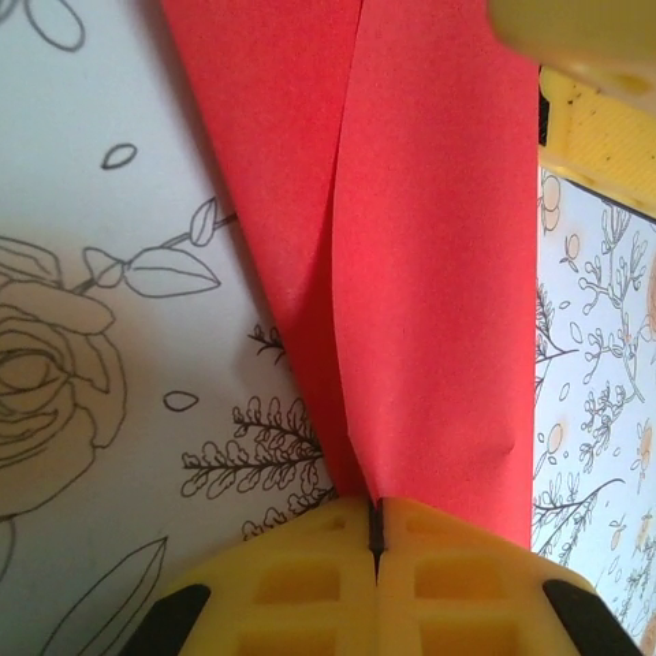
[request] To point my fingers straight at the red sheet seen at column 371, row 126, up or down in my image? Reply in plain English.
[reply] Needs to go up.
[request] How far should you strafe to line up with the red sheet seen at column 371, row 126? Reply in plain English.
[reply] Around 1 mm to the left.
